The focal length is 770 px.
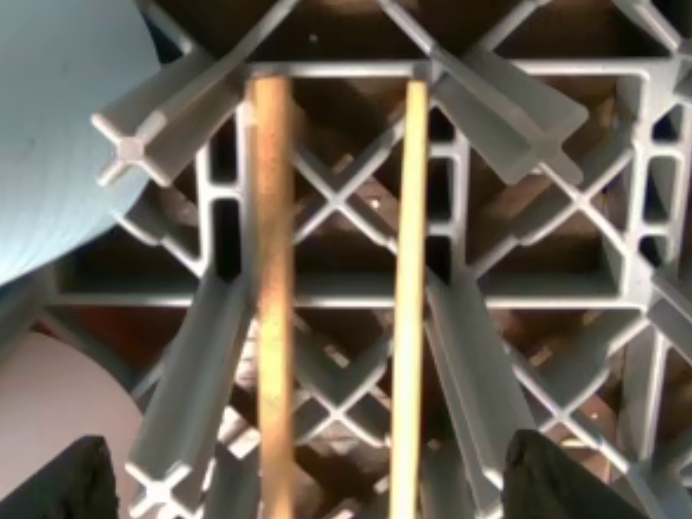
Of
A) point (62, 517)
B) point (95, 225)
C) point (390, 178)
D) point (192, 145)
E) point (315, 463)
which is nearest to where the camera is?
point (62, 517)

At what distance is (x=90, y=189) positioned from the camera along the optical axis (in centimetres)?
14.2

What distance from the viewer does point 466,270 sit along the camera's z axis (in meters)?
0.176

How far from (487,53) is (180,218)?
0.263 feet

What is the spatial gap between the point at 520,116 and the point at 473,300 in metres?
0.070

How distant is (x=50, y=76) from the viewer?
0.405ft

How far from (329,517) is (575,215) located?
4.18 inches

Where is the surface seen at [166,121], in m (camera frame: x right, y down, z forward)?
(-0.024, -0.018, 0.098)

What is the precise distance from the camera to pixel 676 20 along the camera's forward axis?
163mm

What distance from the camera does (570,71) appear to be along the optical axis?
0.162 metres

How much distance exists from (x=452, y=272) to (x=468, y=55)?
4.8 centimetres

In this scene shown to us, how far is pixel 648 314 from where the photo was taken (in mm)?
176

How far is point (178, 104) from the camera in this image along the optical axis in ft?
0.346

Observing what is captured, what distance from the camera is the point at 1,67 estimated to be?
113 mm

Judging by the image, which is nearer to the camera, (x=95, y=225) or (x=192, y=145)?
(x=192, y=145)

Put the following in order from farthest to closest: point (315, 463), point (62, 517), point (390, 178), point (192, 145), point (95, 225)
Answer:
point (315, 463) → point (390, 178) → point (95, 225) → point (192, 145) → point (62, 517)

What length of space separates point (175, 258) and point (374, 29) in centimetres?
7.3

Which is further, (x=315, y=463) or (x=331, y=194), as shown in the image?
(x=315, y=463)

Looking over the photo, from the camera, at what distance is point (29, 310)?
0.178 m

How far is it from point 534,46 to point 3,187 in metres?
0.117

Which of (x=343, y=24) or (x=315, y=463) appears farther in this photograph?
(x=315, y=463)

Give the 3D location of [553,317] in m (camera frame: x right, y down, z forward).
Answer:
(0.050, 0.014, 0.192)

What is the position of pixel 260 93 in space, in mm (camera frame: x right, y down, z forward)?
(-18, -35, 158)
